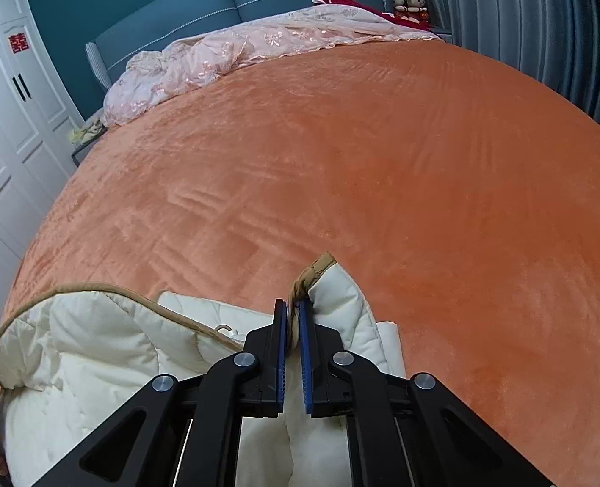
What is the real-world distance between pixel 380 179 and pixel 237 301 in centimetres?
20.4

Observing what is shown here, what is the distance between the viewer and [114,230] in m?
0.371

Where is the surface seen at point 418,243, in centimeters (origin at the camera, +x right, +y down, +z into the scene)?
(10.8, 0.0, 22.1)

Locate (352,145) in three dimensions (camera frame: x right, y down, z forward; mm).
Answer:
(73, -137, 345)

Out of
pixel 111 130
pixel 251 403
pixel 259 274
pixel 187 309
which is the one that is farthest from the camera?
pixel 111 130

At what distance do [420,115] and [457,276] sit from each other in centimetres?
31.1

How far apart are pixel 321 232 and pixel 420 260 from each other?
99 mm

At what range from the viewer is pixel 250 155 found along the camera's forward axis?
0.392 meters

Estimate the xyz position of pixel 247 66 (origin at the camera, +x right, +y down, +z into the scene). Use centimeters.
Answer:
(-22.0, -76.9, 93.5)

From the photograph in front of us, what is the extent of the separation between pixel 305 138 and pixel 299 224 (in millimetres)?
183

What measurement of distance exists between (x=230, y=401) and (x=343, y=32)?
1.310 meters

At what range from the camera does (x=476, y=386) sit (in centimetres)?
13.3

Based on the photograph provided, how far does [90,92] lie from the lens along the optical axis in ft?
3.951

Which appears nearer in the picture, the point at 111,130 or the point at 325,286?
the point at 325,286

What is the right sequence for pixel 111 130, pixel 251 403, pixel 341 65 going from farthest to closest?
pixel 111 130 → pixel 341 65 → pixel 251 403

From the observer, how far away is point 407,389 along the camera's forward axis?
65 mm

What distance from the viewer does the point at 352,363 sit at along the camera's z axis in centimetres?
7.2

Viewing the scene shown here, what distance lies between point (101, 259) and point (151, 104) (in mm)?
982

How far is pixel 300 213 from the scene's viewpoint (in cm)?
28.2

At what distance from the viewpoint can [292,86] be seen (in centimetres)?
58.3

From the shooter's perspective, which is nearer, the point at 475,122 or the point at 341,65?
the point at 475,122

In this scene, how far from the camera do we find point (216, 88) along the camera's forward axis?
31.15 inches

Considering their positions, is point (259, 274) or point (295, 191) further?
point (295, 191)
